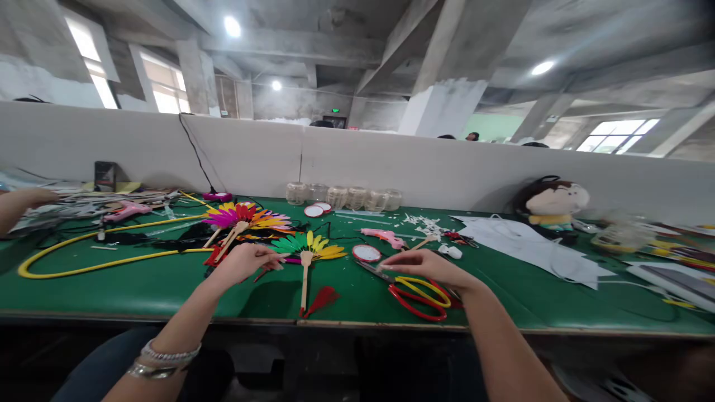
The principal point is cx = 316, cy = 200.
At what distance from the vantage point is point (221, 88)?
5588mm

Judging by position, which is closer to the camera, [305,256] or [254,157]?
[305,256]

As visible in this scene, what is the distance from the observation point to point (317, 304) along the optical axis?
1.017 ft

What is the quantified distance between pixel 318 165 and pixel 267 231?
40.0cm

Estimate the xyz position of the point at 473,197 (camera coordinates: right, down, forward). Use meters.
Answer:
(0.747, -0.019, 0.838)

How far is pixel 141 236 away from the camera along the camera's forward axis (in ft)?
1.514

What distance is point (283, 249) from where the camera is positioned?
1.449 feet

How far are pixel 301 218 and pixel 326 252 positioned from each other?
21.8 centimetres

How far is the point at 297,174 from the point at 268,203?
0.679 ft

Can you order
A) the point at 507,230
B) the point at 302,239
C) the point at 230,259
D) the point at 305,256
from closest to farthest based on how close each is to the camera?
the point at 230,259
the point at 305,256
the point at 302,239
the point at 507,230

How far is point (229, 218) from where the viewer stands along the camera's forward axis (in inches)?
20.36

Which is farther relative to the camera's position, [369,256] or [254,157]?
[254,157]

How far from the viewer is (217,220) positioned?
0.506 m

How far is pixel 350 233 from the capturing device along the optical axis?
558mm

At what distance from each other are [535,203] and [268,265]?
110.1 cm

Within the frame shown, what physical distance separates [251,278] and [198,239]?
0.222m

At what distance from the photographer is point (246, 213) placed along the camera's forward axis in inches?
21.83

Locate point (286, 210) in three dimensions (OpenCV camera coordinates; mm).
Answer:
(-122, 53, 691)

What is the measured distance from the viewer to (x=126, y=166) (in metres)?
0.805

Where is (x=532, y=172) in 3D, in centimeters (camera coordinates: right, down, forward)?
(93.2, -16.1, 75.9)

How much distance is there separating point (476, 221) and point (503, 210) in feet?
1.129

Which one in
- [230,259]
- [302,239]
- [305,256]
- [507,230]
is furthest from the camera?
[507,230]

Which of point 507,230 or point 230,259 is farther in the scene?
point 507,230
